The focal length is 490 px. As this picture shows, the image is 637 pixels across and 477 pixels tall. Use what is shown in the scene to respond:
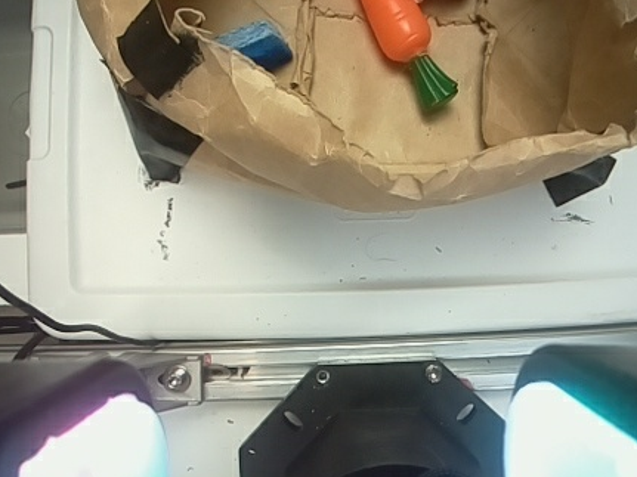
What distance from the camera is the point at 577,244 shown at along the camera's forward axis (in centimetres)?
28.0

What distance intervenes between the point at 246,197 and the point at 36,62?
15.7 centimetres

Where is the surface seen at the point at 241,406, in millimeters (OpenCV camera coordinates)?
(-45, 98, 284)

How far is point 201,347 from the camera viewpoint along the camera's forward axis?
0.937 feet

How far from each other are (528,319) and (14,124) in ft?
1.120

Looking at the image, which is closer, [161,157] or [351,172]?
[351,172]

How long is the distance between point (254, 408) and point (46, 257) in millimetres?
154

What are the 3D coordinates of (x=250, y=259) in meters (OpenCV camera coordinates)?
(-0.040, 0.012, 0.285)

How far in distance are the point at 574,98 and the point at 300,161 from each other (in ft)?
0.573

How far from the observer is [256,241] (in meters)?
0.285

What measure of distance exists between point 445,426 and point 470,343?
0.050 metres

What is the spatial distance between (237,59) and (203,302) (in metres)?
0.164

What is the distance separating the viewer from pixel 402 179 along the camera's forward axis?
16.2 centimetres

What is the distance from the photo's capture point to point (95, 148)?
28.8cm

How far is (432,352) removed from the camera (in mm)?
281

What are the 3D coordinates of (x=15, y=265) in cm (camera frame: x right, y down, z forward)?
(-18.7, 1.7, 29.2)

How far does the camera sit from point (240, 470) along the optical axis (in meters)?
0.262

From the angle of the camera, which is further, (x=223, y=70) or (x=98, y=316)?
(x=98, y=316)

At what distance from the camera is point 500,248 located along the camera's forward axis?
28.0 cm

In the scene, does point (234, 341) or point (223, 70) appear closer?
point (223, 70)

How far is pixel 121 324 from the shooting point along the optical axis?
0.941ft
